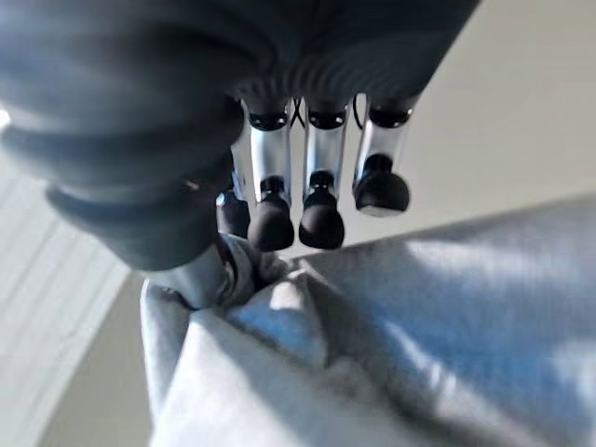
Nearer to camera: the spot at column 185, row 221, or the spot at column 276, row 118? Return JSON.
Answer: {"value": "spot at column 185, row 221"}
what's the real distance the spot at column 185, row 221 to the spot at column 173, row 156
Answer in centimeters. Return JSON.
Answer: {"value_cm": 2.1}
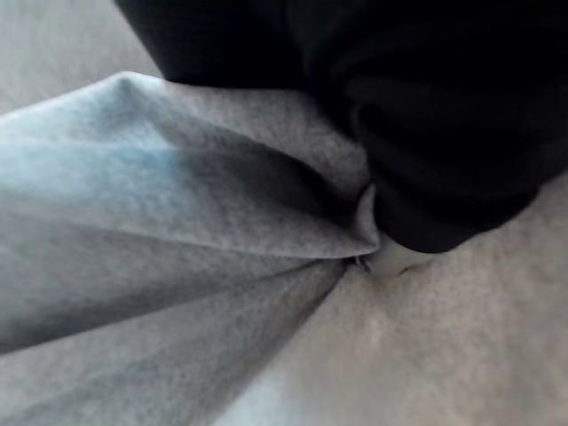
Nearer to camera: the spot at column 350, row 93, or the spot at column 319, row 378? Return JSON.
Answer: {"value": "spot at column 350, row 93"}
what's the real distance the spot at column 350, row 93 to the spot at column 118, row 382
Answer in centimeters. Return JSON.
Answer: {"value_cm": 9.9}
